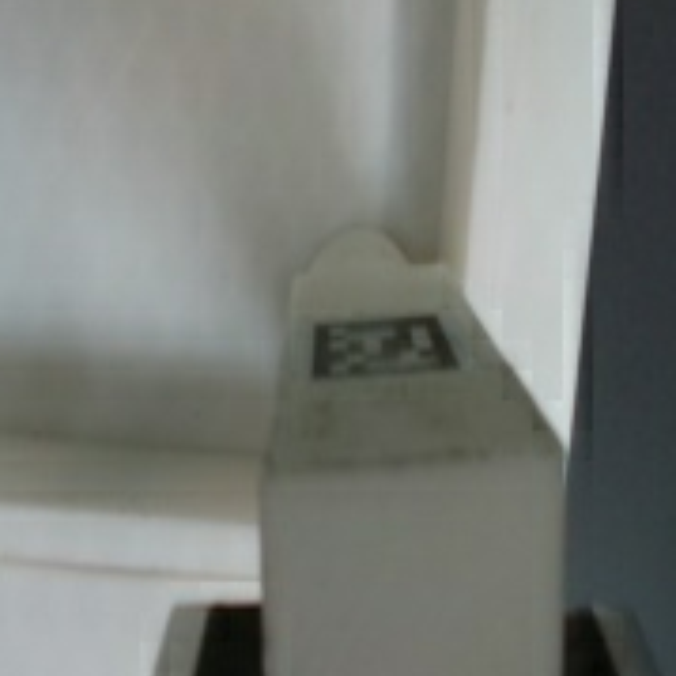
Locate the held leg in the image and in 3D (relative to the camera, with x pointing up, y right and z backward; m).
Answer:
(402,485), at (-0.008, 0.006, -0.059)

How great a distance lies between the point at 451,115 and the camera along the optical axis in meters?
0.146

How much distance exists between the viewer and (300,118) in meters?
0.145

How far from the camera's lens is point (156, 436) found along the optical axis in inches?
5.95

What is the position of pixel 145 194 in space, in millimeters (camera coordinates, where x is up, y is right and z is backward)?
(19, -46, -144)

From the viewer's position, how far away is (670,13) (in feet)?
0.494

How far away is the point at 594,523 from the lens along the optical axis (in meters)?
0.166

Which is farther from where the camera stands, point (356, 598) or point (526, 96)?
point (526, 96)

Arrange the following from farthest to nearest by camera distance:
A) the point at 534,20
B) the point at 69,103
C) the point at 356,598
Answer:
1. the point at 69,103
2. the point at 534,20
3. the point at 356,598

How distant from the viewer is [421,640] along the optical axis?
6.1 cm

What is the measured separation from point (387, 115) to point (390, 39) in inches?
0.40

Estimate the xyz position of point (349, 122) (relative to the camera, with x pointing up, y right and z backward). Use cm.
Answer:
(3.0, 0.3, -14.6)

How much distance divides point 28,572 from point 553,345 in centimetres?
11.5

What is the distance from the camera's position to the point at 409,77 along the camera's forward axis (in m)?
0.145

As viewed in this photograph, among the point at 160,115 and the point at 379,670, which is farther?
the point at 160,115

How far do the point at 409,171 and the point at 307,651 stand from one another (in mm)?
99

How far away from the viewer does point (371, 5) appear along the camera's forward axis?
143 mm

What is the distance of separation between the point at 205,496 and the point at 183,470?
0.011 metres
